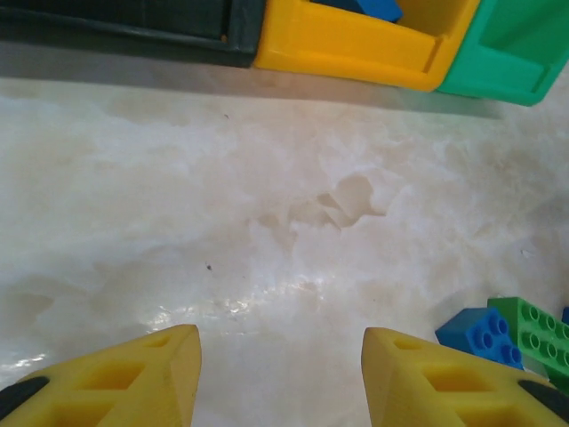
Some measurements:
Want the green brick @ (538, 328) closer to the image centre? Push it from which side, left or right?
Right.

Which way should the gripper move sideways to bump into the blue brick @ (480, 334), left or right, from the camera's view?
Right.

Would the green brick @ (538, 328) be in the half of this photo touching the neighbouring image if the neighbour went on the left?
No.

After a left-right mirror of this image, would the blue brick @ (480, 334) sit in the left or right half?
Left.

